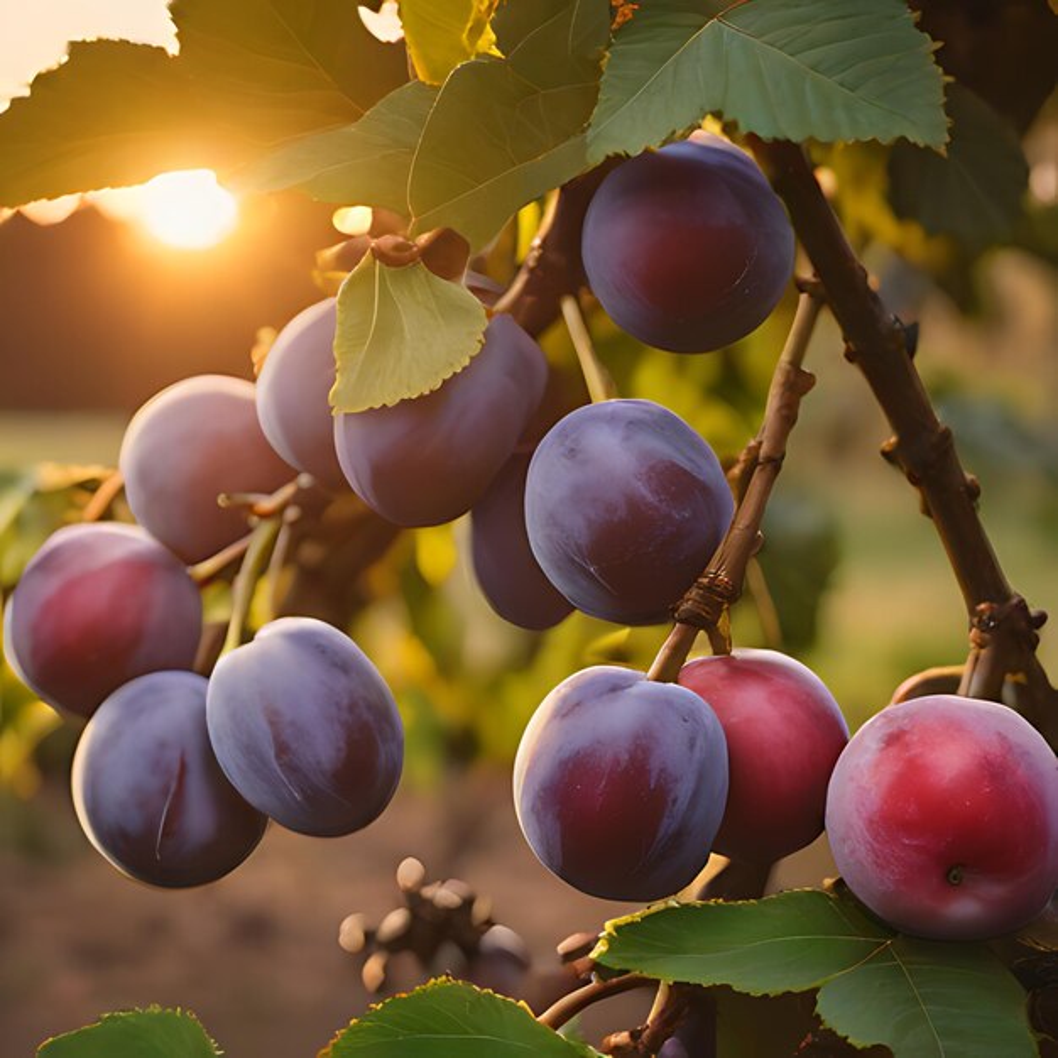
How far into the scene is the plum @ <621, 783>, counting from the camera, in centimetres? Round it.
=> Somewhere near 46 centimetres.
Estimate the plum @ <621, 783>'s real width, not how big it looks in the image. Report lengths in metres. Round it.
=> Around 0.05 metres across.
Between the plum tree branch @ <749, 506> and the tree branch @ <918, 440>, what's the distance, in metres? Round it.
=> Somewhere around 0.06 metres.
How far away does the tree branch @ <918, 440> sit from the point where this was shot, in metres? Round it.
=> 0.51 metres from the camera.
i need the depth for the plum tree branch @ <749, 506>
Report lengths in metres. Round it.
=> Somewhere near 0.47 metres.
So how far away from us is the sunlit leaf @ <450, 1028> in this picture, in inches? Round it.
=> That's 18 inches.
